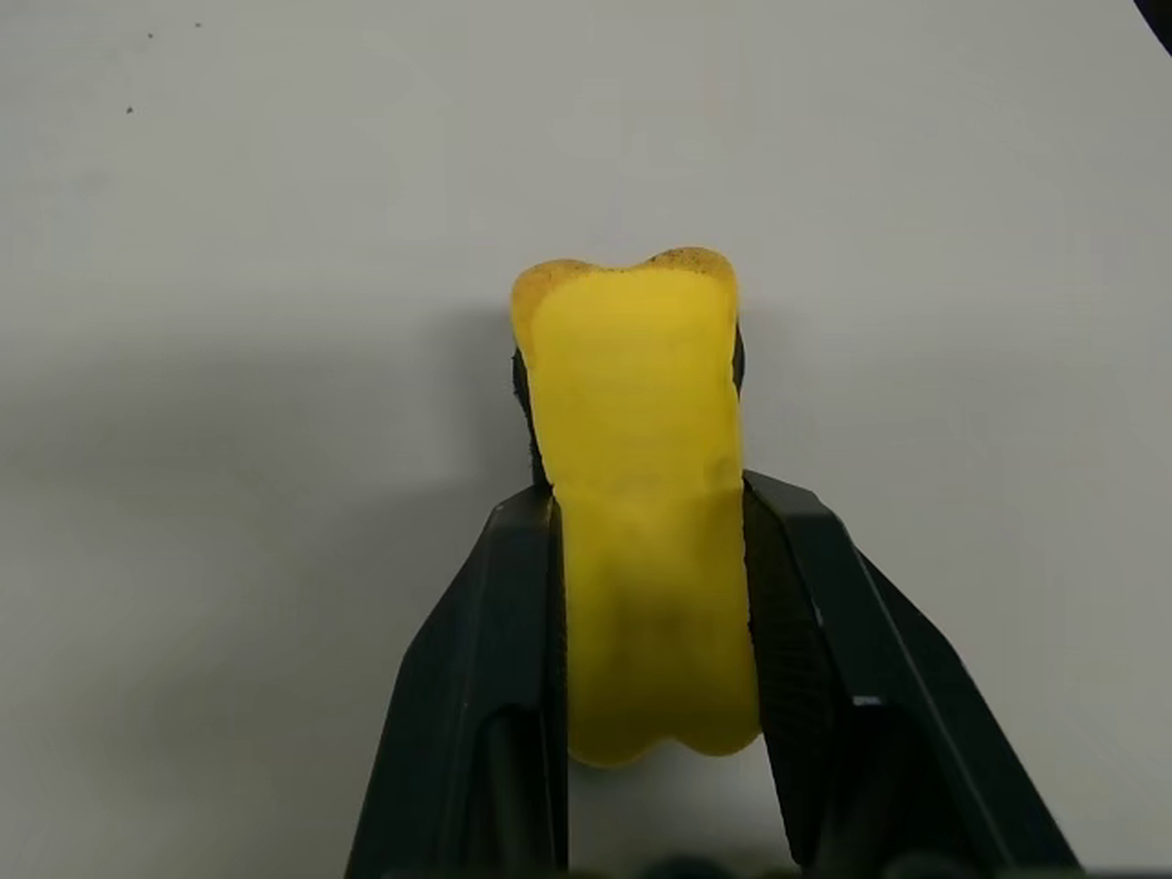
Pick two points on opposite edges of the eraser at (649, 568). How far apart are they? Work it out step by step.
Actual size ≈ 6.3 cm
Edges: (621, 267), (665, 738)
Size in pixels = √((665 − 621)² + (738 − 267)²) = 473 px
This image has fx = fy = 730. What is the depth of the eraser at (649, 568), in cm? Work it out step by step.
Depth = focal length × actual size / size in pixels = 730 × 6.3 / 473 = 9.7 cm
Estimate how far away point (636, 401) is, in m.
0.10
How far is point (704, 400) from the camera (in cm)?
9.6
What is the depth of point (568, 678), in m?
0.09
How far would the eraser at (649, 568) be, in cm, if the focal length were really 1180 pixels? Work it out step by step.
Depth = focal length × actual size / size in pixels = 1180 × 6.3 / 473 = 15.7 cm
